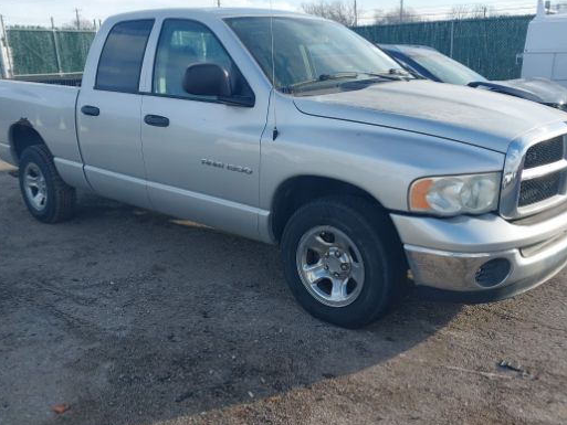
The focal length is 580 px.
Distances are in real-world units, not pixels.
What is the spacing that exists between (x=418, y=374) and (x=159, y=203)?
98.1 inches

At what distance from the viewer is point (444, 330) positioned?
12.1 feet

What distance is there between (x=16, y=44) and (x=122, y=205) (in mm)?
10299

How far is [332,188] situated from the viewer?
3630 mm

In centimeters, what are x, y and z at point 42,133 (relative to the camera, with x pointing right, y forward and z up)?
(-235, 565, 78)

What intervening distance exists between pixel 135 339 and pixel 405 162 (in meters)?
2.00

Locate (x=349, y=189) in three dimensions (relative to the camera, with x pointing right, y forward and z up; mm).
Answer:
(404, 3500, 141)

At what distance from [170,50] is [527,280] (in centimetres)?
305

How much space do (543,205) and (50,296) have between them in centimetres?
347

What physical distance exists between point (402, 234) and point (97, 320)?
2.14 m

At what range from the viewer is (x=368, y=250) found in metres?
3.34

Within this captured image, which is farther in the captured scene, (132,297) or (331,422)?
(132,297)

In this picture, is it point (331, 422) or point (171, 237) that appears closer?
point (331, 422)

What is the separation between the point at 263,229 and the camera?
13.0ft

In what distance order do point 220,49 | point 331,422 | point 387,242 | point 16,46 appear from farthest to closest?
1. point 16,46
2. point 220,49
3. point 387,242
4. point 331,422

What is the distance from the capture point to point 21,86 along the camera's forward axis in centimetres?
589

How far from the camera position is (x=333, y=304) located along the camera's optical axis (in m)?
3.68

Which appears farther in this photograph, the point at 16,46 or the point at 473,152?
the point at 16,46

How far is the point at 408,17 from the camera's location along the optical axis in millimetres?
26058

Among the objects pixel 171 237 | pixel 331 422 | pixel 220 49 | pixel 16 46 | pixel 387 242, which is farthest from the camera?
pixel 16 46

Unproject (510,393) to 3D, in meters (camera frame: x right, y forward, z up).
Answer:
(1.19, 3.02, -0.95)

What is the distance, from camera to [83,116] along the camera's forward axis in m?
5.08

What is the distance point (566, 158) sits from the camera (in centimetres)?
354
